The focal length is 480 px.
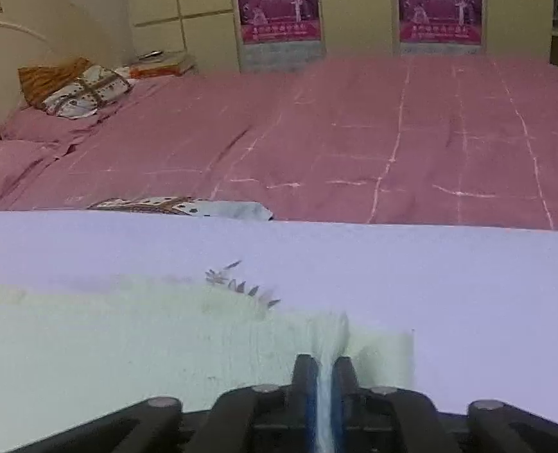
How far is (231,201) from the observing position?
828mm

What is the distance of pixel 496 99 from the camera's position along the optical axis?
3.779ft

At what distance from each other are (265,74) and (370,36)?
0.619 meters

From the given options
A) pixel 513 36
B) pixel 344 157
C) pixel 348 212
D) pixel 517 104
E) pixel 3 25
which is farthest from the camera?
pixel 513 36

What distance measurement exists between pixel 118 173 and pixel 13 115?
66.7 centimetres

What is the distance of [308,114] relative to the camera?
45.04 inches

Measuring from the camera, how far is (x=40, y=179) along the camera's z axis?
3.756ft

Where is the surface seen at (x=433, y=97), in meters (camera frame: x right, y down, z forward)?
(0.398, -0.344, 1.193)

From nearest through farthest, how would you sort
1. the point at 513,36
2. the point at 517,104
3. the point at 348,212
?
the point at 348,212 < the point at 517,104 < the point at 513,36

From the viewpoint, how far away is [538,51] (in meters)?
1.870

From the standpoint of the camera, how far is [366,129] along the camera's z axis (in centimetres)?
103.7

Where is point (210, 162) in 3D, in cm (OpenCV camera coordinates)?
(-15.3, -14.3, 107.0)

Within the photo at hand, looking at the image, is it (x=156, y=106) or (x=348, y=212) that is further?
(x=156, y=106)

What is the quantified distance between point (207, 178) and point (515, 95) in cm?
84.9

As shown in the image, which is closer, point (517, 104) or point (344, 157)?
point (344, 157)

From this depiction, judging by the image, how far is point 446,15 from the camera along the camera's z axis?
6.196 feet

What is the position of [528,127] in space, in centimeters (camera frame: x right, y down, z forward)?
(56.6, -23.9, 99.0)

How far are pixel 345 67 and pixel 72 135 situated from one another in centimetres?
87.3

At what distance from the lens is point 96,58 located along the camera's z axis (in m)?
1.883

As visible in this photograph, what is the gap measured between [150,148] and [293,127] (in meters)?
0.385

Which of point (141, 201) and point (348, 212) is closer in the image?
point (348, 212)

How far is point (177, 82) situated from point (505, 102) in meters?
1.183

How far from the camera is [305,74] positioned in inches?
57.65
